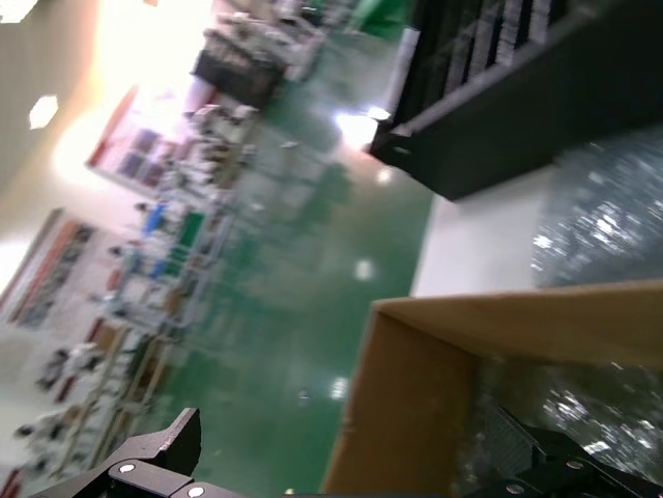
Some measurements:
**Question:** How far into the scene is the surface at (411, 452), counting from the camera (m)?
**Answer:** 0.372 meters

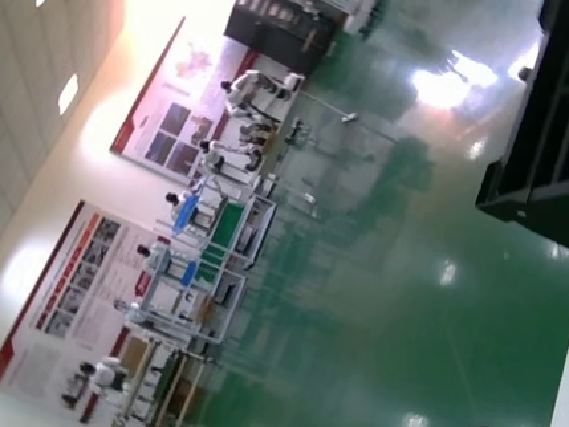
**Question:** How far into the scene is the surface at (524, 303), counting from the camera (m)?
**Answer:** 1.901 meters

